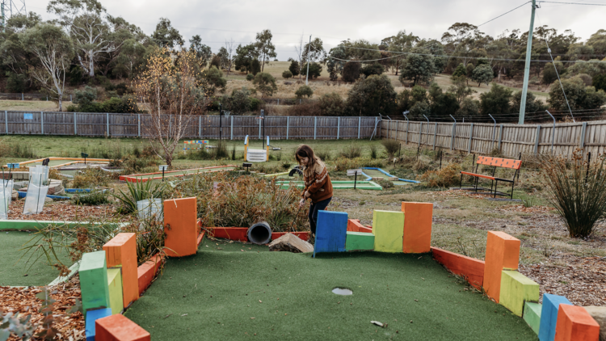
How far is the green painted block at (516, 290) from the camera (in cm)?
257.8
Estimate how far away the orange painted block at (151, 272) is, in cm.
290.2
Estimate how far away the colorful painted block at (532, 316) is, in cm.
241.0
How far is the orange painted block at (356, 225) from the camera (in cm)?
478.5
